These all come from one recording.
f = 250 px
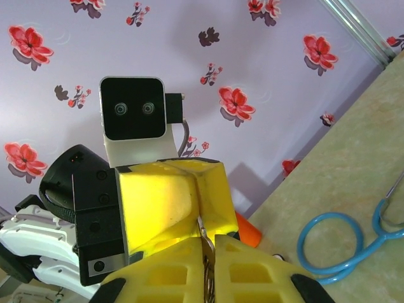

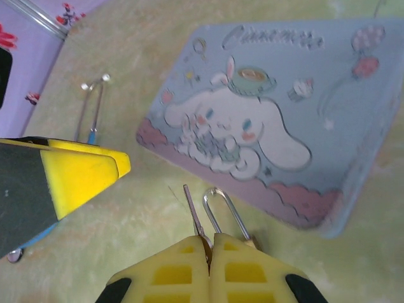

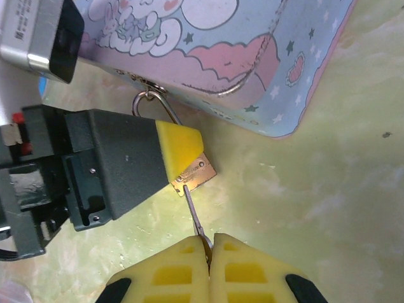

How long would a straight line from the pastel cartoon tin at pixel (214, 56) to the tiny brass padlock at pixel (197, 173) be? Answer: ~3.4 inches.
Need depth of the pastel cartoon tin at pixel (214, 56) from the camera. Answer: ~3.9 inches.
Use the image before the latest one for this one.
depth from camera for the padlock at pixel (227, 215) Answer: ~9.1 inches.
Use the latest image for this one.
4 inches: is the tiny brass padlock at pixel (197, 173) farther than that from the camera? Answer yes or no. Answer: Yes.
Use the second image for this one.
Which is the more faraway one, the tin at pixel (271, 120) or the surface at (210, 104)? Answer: The surface at (210, 104).
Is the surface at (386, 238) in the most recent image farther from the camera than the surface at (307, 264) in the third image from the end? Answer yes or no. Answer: No.
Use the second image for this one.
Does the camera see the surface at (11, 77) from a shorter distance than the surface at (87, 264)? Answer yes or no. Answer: No.
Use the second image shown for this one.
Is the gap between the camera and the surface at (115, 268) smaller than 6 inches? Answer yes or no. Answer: No.
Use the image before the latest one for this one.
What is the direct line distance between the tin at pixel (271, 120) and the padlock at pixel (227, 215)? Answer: ~4.4 inches.
